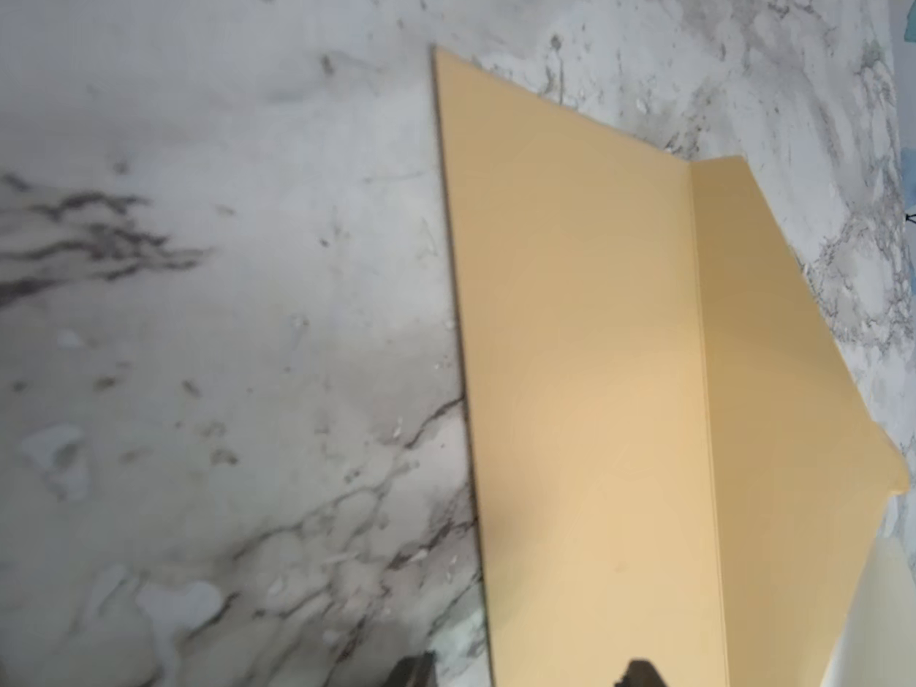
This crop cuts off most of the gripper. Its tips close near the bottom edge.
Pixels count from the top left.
- how far the brown envelope located at (691, 469) from gripper fingers
Report lengths in cm. Answer in JSON.
- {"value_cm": 10.8}
